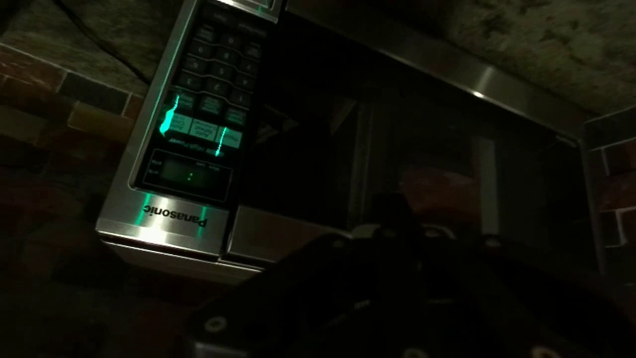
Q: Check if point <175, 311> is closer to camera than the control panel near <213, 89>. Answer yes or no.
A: no
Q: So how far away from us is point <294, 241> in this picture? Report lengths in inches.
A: 12.1 in
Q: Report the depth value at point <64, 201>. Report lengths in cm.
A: 56.6 cm
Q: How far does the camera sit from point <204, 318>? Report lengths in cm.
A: 8.7 cm
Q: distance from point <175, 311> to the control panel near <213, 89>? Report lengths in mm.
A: 408 mm
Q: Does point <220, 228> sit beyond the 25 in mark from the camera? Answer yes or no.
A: no
